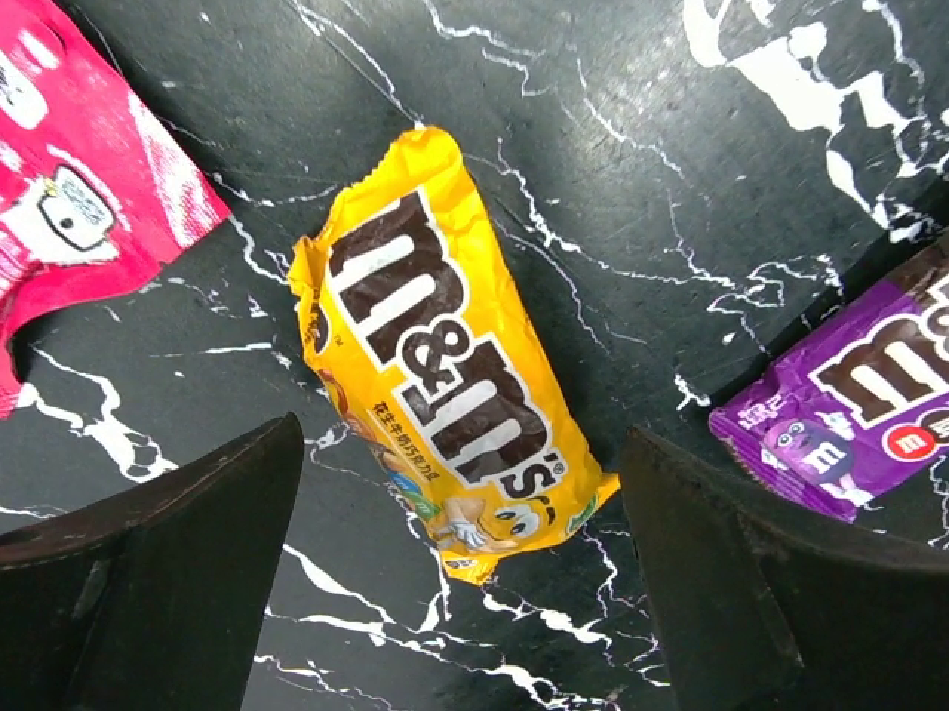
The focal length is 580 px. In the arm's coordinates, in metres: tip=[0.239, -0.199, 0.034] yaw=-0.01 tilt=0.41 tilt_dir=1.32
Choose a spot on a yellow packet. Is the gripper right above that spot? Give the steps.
Yellow packet: at (423, 348)
Spot straight below the gripper: (456, 433)
Gap right in the image ~ -0.007 m
Gap up in the image ~ 0.027 m
Image right, in the arm's axes = (cos(yaw), sin(yaw)) = (cos(-0.01), sin(-0.01)) = (1.000, -0.010)
Image up, in the arm's axes = (-sin(yaw), cos(yaw)) = (0.010, 1.000)
Move = gap right * image right + gap up * image up = -0.007 * (1.000, -0.010) + 0.027 * (0.010, 1.000) = (-0.007, 0.027) m
Target = tip + move = (0.239, -0.199) + (-0.007, 0.027) = (0.232, -0.172) m
Distance to move = sqrt((-0.007)**2 + 0.027**2) = 0.028 m
Lined up (within 0.02 m)? 0.028 >= 0.02, so no
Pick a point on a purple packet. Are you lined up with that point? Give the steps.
Purple packet: at (845, 415)
Spot straight below the gripper: (456, 433)
Gap right in the image ~ 0.107 m
Gap up in the image ~ -0.001 m
Image right, in the arm's axes = (cos(yaw), sin(yaw)) = (cos(-0.01), sin(-0.01)) = (1.000, -0.010)
Image up, in the arm's axes = (-sin(yaw), cos(yaw)) = (0.010, 1.000)
Move = gap right * image right + gap up * image up = 0.107 * (1.000, -0.010) + (-0.001) * (0.010, 1.000) = (0.107, -0.002) m
Target = tip + move = (0.239, -0.199) + (0.107, -0.002) = (0.346, -0.201) m
Distance to move = sqrt(0.107**2 + (-0.002)**2) = 0.107 m
Lined up (within 0.02 m)? 0.107 >= 0.02, so no
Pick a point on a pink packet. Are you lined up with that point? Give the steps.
Pink packet: at (104, 199)
Spot straight below the gripper: (456, 433)
Gap right in the image ~ -0.073 m
Gap up in the image ~ 0.059 m
Image right, in the arm's axes = (cos(yaw), sin(yaw)) = (cos(-0.01), sin(-0.01)) = (1.000, -0.010)
Image up, in the arm's axes = (-sin(yaw), cos(yaw)) = (0.010, 1.000)
Move = gap right * image right + gap up * image up = -0.073 * (1.000, -0.010) + 0.059 * (0.010, 1.000) = (-0.072, 0.060) m
Target = tip + move = (0.239, -0.199) + (-0.072, 0.060) = (0.167, -0.139) m
Distance to move = sqrt((-0.072)**2 + 0.060**2) = 0.094 m
Lined up (within 0.02 m)? 0.094 >= 0.02, so no
